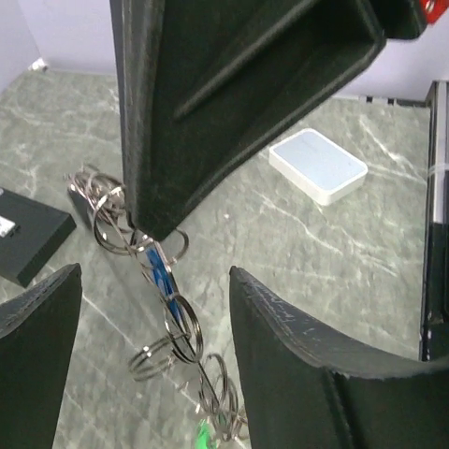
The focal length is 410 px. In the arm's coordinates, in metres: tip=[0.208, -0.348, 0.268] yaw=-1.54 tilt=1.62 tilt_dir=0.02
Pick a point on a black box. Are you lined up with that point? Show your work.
Black box: pixel (2, 229)
Where the gripper would land if lowered straight down: (154, 274)
Error right in the image ≈ -0.236 m
Error up in the image ≈ 0.237 m
Image right, in the arm's axes = (cos(yaw), sin(yaw)) = (cos(-1.54), sin(-1.54)) = (0.031, -1.000)
Image up, in the arm's axes = (-sin(yaw), cos(yaw)) = (1.000, 0.031)
Move = error right × image right + error up × image up = -0.236 × (0.031, -1.000) + 0.237 × (1.000, 0.031) = (0.230, 0.243) m
Target = tip + move = (0.208, -0.348) + (0.230, 0.243) = (0.438, -0.105) m
Distance to move = √(0.230² + 0.243²) = 0.335 m
Lined up (within 0.02 m)? 0.335 ≥ 0.02, so no
